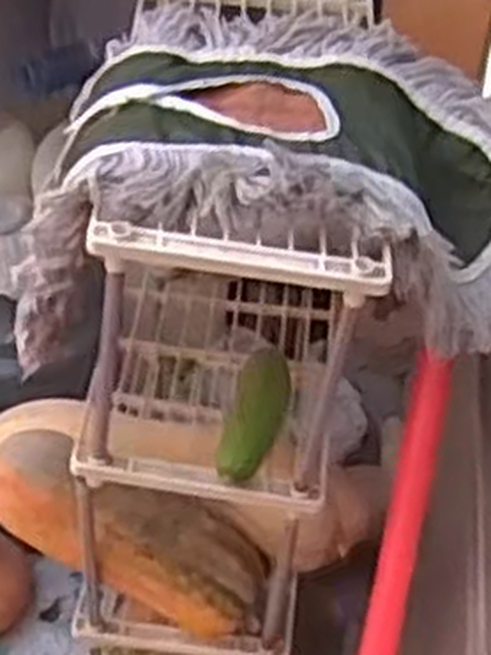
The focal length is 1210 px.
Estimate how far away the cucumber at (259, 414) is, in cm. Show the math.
Edges: (277, 349), (231, 483)
Actual size ~ 12.6 cm
Apparent size = sqrt((277 - 231)**2 + (483 - 349)**2) = 142 px
Depth = focal length * actual size / apparent size = 1210 * 12.6 / 142 = 107.4 cm
